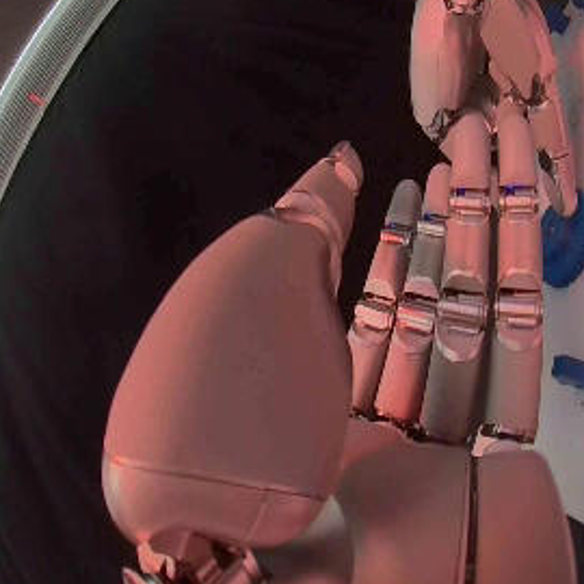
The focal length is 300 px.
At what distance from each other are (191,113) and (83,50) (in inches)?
28.83

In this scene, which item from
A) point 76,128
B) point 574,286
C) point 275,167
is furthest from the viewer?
point 76,128

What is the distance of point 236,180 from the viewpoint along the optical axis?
649 millimetres

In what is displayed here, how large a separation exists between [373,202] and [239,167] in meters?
0.315

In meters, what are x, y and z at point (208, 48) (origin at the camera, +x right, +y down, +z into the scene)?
(-0.259, -0.568, 0.725)

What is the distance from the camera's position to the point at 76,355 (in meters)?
0.659

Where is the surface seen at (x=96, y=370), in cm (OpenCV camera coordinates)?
(-49.2, 17.1, 64.4)

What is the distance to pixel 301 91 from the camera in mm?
651

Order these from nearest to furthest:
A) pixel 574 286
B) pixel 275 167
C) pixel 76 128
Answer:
pixel 574 286, pixel 275 167, pixel 76 128

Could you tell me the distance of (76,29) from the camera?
2.589ft

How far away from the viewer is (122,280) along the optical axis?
667 millimetres

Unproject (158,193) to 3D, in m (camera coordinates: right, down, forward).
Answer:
(-0.339, -0.191, 0.681)

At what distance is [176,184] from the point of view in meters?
0.675

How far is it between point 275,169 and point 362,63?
32.2 cm

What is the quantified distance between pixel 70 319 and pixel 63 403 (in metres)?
0.185

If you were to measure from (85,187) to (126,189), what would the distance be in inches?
7.01

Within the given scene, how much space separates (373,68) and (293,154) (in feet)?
0.927

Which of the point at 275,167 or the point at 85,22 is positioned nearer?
the point at 275,167

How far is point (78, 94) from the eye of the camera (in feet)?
2.664

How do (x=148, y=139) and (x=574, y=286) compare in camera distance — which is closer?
(x=574, y=286)

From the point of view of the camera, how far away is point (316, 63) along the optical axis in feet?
2.148

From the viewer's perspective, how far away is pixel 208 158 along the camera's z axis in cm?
66.9

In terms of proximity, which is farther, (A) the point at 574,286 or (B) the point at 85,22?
(B) the point at 85,22
